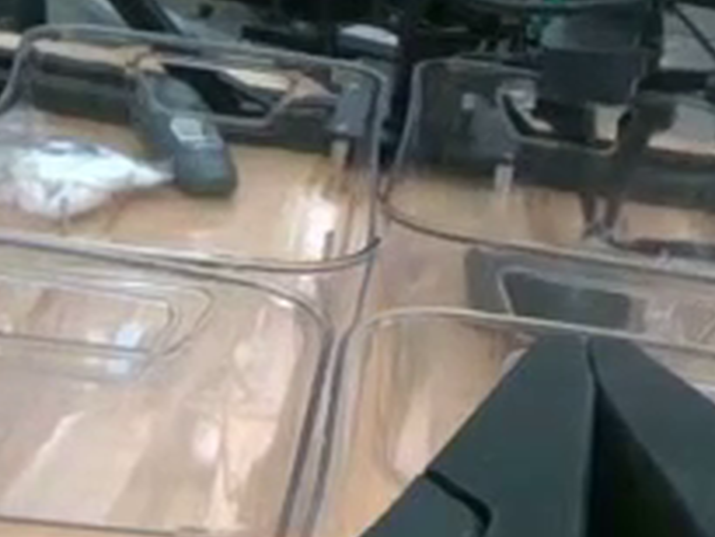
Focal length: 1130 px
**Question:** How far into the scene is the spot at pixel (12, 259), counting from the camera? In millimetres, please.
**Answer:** Somewhere near 331 mm.

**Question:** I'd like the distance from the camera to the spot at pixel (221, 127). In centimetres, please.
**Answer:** Around 75.5 cm.

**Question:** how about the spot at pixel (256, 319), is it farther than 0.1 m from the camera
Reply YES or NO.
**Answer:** YES

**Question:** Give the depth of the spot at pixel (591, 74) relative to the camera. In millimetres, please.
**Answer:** Around 595 mm.

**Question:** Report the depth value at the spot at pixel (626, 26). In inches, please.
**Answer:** It's 22.8 in away.

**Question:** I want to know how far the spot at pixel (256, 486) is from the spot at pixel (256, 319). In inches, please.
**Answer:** approx 2.6 in

